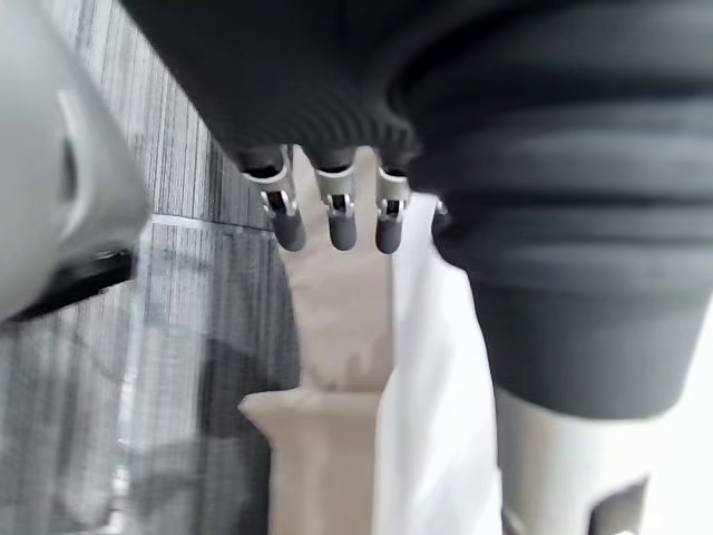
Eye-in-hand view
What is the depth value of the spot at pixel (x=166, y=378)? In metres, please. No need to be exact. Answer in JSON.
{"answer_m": 0.53}
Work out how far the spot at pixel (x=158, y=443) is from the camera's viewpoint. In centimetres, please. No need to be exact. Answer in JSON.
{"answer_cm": 52}
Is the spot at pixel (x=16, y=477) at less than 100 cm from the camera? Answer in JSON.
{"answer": true}
